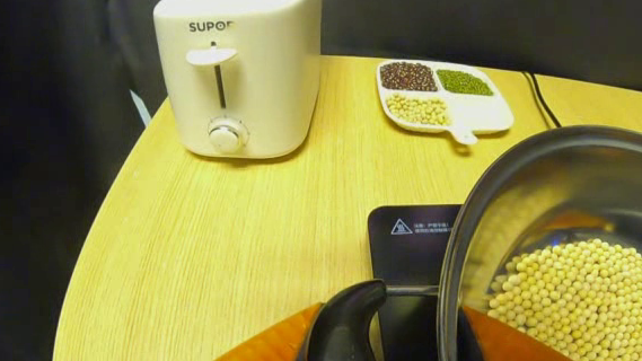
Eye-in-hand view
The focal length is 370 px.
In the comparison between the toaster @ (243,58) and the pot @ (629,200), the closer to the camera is the pot.
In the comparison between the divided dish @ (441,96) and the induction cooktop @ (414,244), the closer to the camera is the induction cooktop.
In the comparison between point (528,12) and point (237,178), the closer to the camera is point (237,178).
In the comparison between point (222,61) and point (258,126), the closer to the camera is point (222,61).
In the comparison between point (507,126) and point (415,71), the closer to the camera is point (507,126).
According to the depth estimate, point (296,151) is thirty-four centimetres from the camera.
